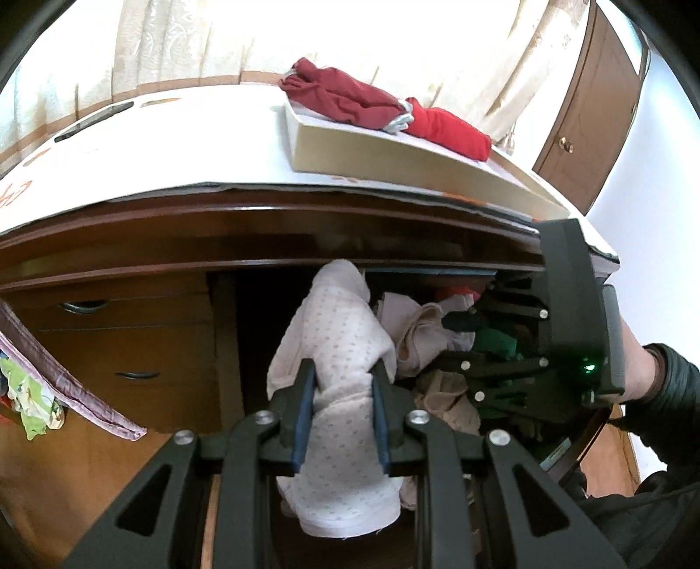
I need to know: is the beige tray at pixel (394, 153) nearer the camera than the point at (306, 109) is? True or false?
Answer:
True
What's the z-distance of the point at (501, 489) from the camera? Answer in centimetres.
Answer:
4 centimetres
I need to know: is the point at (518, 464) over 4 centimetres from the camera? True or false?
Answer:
True
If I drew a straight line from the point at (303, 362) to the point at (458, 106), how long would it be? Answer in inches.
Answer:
33 inches
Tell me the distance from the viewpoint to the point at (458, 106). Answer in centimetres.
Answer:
58 centimetres
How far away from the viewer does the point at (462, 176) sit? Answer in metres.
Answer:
0.16 metres
